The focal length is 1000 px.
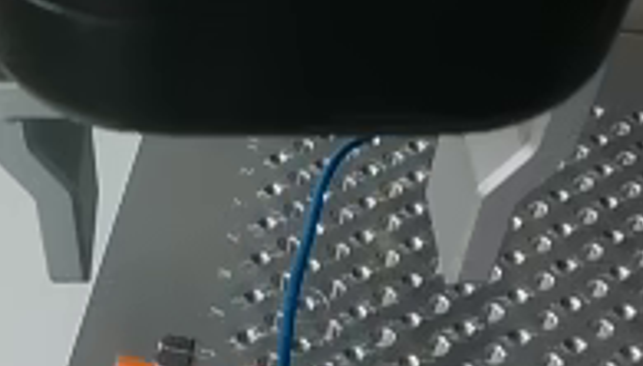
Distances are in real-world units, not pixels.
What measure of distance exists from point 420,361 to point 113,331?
0.373 ft

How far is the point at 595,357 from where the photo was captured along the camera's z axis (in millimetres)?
383

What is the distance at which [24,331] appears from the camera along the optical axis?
3.995 ft

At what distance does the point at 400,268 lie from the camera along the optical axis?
404 millimetres

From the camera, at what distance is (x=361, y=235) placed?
1.368ft

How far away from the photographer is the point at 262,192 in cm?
42.7

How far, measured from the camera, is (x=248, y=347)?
368mm

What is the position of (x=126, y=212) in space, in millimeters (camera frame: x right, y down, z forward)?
(-81, 12, 410)

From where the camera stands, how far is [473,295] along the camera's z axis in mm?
398

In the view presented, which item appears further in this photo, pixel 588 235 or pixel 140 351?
pixel 588 235

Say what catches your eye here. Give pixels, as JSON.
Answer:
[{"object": "cable", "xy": [298, 278]}]

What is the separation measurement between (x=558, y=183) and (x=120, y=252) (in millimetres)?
192

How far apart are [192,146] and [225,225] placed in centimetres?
5.0

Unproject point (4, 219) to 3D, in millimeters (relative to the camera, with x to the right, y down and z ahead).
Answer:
(-439, 50, 1353)

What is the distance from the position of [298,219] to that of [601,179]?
0.14m

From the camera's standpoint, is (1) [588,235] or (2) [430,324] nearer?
(2) [430,324]

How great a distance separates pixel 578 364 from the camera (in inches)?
14.96
